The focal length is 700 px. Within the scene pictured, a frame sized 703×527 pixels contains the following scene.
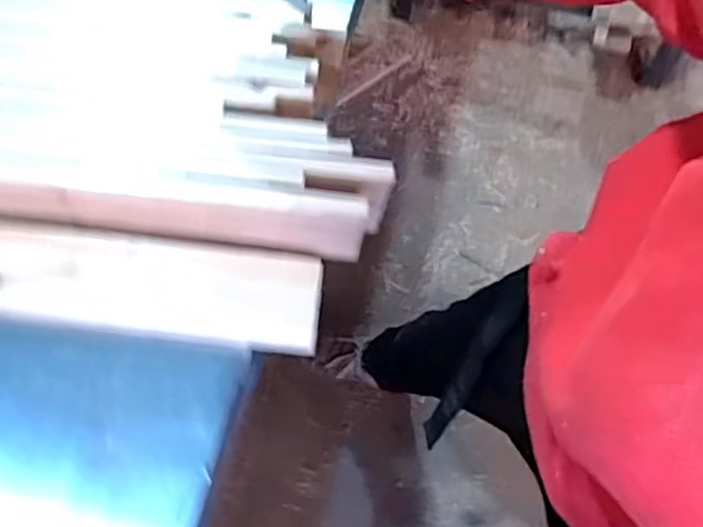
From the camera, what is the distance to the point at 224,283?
0.569 metres

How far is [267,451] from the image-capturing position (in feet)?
3.965

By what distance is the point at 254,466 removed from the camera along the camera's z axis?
1.192 m

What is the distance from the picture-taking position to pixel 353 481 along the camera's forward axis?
3.987 feet

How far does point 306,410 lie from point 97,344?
0.742m

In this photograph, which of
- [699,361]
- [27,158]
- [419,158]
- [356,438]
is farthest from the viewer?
[419,158]

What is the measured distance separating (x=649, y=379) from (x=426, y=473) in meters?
1.035

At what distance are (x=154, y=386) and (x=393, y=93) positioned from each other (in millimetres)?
1284

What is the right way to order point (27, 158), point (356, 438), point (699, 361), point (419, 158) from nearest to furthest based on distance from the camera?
point (699, 361) → point (27, 158) → point (356, 438) → point (419, 158)

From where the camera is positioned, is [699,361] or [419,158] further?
[419,158]

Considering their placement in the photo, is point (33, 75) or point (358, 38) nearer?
point (33, 75)

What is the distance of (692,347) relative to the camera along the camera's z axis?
23.4 cm

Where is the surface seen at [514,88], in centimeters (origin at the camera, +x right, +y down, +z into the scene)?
(36.8, -40.4, 172.3)

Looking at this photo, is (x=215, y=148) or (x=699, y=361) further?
(x=215, y=148)

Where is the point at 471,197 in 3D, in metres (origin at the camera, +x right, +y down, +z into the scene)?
(0.246, -0.137, 1.547)

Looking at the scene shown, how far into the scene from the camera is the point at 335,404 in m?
1.263

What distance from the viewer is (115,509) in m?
0.481

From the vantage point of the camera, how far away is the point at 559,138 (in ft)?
5.492

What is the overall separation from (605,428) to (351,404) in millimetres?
1019

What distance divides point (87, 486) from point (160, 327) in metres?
0.133

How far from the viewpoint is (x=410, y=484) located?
4.003 ft

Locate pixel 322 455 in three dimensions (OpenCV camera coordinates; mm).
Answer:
(-57, 344, 1227)

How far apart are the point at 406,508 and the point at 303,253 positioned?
75.9 cm
